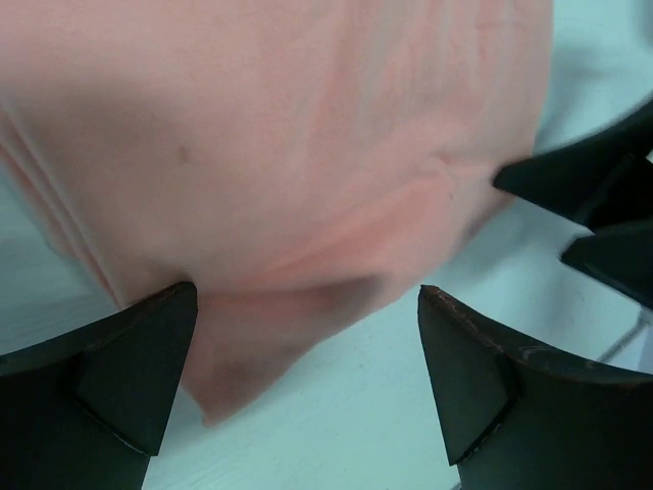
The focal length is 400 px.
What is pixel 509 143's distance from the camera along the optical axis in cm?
24.9

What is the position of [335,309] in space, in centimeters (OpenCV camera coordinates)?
(0.8, 2.9, 19.3)

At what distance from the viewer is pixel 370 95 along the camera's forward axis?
174 mm

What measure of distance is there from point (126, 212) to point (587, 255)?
6.91 inches

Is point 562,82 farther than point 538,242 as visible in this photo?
No

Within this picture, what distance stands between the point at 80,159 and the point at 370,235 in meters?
0.126

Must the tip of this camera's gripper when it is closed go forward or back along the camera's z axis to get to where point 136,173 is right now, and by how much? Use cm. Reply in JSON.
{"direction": "back", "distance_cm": 2.6}

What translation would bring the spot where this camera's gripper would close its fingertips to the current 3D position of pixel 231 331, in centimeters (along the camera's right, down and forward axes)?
(-3.1, 1.7, 1.5)

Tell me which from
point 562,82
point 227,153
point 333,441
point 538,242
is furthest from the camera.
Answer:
point 538,242

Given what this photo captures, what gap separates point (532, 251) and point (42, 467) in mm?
334

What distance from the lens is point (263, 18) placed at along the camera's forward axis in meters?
0.134

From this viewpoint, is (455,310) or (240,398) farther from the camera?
(240,398)

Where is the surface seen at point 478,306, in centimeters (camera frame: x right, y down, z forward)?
(11.8, 4.3, 29.7)

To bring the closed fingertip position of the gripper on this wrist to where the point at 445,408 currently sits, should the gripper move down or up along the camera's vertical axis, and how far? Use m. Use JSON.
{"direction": "down", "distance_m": 0.030}

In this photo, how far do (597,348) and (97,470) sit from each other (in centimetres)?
55.7

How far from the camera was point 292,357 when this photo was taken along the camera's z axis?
0.629 feet

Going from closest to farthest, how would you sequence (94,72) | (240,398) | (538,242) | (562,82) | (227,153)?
1. (94,72)
2. (227,153)
3. (240,398)
4. (562,82)
5. (538,242)

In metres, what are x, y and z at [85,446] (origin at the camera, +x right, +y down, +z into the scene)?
(-0.049, 0.041, 0.082)

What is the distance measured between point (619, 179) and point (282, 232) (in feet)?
0.689

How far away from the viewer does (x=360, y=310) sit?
0.673ft

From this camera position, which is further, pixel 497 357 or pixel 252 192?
pixel 252 192

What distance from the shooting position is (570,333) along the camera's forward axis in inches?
16.46

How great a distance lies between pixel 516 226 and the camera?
29.5 cm

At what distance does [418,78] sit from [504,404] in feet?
0.515

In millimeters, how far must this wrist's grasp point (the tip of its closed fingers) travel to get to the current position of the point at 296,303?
32

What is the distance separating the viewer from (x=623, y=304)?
0.492 meters

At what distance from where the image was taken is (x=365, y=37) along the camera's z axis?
16.3cm
